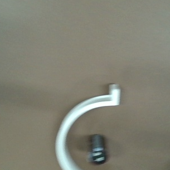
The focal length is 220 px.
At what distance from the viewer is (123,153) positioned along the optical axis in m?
0.35

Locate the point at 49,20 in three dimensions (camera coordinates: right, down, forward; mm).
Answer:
(-49, -88, 310)

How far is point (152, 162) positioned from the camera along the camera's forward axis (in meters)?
0.36

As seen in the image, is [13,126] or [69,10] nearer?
[69,10]

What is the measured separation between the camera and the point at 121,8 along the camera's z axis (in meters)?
0.30

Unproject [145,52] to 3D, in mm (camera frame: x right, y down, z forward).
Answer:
(88, -47, 316)

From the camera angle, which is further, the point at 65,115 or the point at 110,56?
the point at 65,115

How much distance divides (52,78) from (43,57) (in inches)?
1.35

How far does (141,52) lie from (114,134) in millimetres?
135

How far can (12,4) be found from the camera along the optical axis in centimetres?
30.6

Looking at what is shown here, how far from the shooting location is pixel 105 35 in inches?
12.29

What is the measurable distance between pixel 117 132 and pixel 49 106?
0.388 ft

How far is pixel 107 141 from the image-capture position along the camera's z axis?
0.35m

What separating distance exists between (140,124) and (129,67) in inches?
3.70

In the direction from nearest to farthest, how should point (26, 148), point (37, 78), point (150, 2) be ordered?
point (150, 2) → point (37, 78) → point (26, 148)

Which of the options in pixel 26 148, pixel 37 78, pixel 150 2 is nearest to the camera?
pixel 150 2

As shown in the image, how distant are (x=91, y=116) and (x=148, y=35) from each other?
14.7 cm

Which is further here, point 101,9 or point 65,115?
point 65,115

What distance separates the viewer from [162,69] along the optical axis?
1.052 ft

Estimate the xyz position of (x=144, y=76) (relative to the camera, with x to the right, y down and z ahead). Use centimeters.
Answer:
(8.9, -1.2, 32.4)

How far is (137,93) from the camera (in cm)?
33.0

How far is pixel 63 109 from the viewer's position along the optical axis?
1.111ft

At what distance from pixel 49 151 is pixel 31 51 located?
164 millimetres
